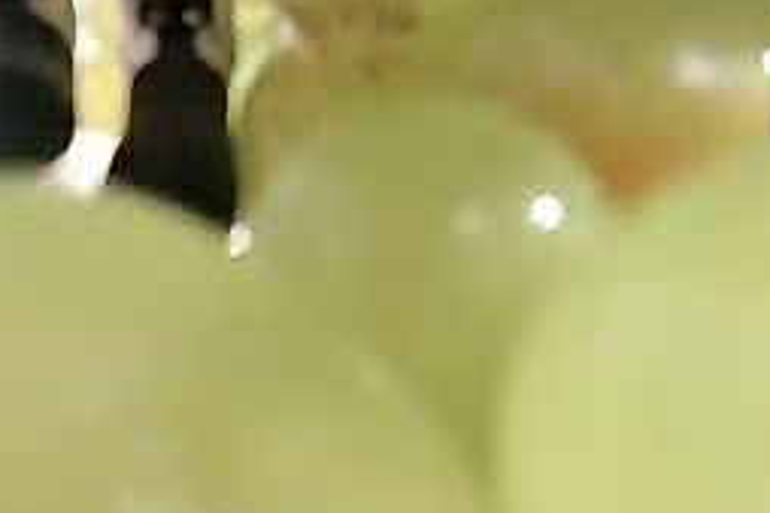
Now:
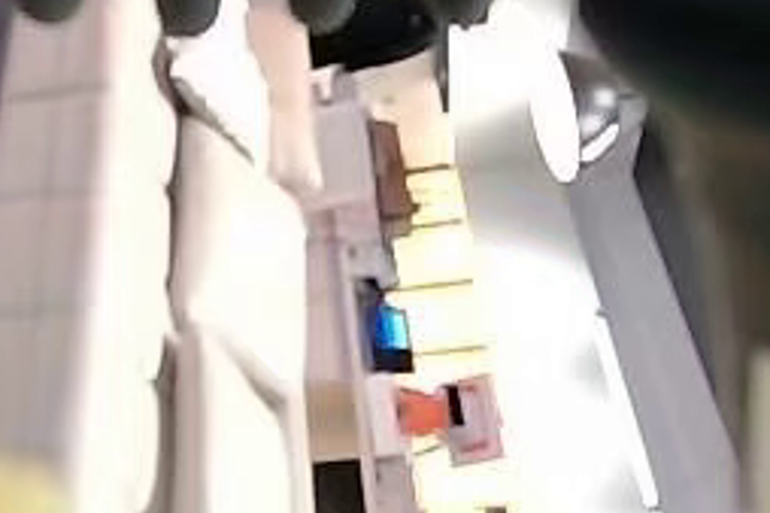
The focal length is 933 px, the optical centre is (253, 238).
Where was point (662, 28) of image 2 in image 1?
on the gripper
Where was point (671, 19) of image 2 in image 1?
on the gripper
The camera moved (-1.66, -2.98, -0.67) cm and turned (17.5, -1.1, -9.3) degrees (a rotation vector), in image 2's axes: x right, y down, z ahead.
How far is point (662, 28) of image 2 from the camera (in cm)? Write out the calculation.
Match in image 1: it moves with the camera, so can't triangulate
Estimated depth ≈ 6.4 cm
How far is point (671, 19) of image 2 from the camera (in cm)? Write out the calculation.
Match in image 1: it moves with the camera, so can't triangulate
Estimated depth ≈ 6.3 cm
